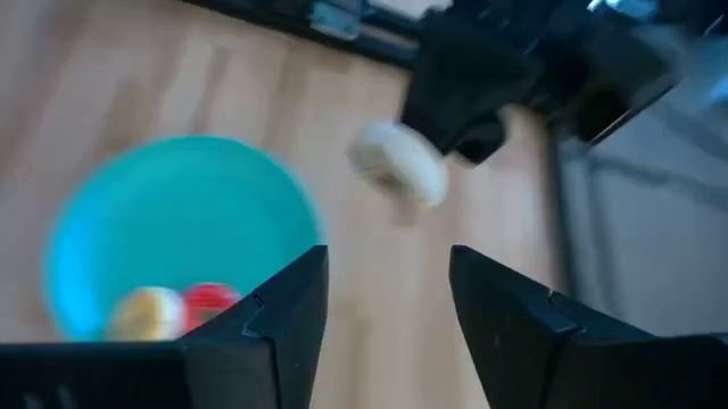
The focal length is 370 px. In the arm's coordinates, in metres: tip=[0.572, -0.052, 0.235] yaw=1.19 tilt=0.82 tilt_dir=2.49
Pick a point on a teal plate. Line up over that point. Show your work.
Teal plate: at (190, 215)
Where the gripper would land: (297, 333)
Error right in the picture ≈ -0.100 m
Error up in the picture ≈ 0.094 m
Picture right, in the arm's axes = (cos(yaw), sin(yaw)) = (cos(1.19), sin(1.19)) = (0.372, 0.928)
Picture up, in the arm's axes = (-sin(yaw), cos(yaw)) = (-0.928, 0.372)
Move = error right × picture right + error up × picture up = -0.100 × (0.372, 0.928) + 0.094 × (-0.928, 0.372) = (-0.124, -0.058) m
Goal = tip + move = (0.572, -0.052) + (-0.124, -0.058) = (0.448, -0.110) m
Distance to move = √((-0.124)² + (-0.058)²) = 0.137 m
Lined up before the move (within 0.02 m)? 0.137 ≥ 0.02, so no
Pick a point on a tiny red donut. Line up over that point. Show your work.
Tiny red donut: at (211, 297)
Where the gripper would land: (297, 333)
Error right in the picture ≈ -0.072 m
Error up in the picture ≈ 0.023 m
Picture right, in the arm's axes = (cos(yaw), sin(yaw)) = (cos(1.19), sin(1.19)) = (0.372, 0.928)
Picture up, in the arm's axes = (-sin(yaw), cos(yaw)) = (-0.928, 0.372)
Move = error right × picture right + error up × picture up = -0.072 × (0.372, 0.928) + 0.023 × (-0.928, 0.372) = (-0.048, -0.058) m
Goal = tip + move = (0.572, -0.052) + (-0.048, -0.058) = (0.524, -0.110) m
Distance to move = √((-0.048)² + (-0.058)²) = 0.075 m
Lined up before the move (within 0.02 m)? 0.075 ≥ 0.02, so no
